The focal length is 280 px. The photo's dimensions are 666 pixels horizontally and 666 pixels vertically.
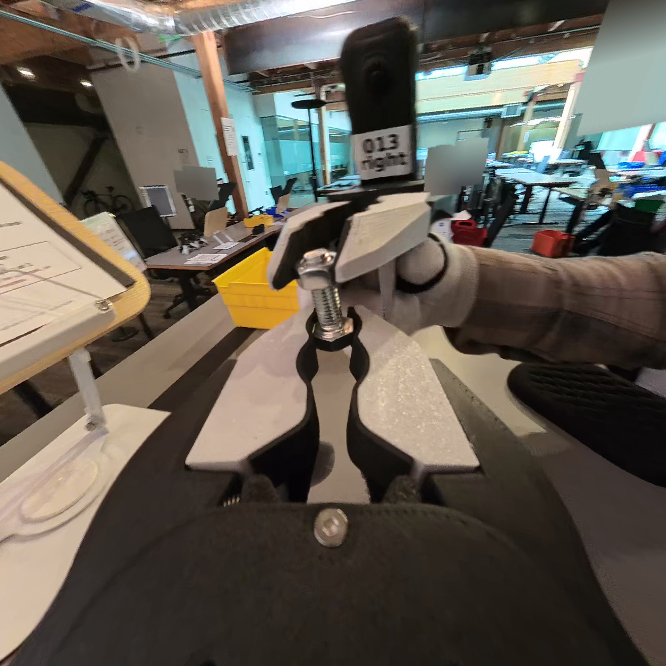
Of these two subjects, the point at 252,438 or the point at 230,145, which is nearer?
the point at 252,438

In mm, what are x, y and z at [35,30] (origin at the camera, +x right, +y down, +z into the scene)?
(-3955, -4024, 3715)

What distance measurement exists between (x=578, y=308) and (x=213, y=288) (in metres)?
3.944

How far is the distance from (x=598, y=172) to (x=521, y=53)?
3415 mm

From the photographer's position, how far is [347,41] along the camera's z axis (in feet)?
0.522

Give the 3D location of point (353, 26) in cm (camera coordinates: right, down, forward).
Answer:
(22.6, -340.4, 310.7)

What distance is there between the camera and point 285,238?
0.335 feet

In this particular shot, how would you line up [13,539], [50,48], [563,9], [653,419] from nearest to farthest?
1. [13,539]
2. [653,419]
3. [563,9]
4. [50,48]

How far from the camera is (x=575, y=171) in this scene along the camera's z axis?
4.716 metres

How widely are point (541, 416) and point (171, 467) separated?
0.407 m

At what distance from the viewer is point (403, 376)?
86 mm

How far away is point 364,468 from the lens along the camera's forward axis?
0.074 meters

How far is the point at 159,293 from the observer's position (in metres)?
3.673

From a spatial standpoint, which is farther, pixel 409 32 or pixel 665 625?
pixel 665 625

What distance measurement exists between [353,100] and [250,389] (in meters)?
0.192

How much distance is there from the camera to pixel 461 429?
0.071m

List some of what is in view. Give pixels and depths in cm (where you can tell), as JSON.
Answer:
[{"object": "silver hex-head bolt", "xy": [323, 295], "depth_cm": 9.9}, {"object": "clear stand", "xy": [87, 392]}, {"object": "silver hex nut", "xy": [332, 331], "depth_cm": 10.7}, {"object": "grey tabletop", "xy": [173, 357], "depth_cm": 49.3}]

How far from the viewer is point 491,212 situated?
151.14 inches
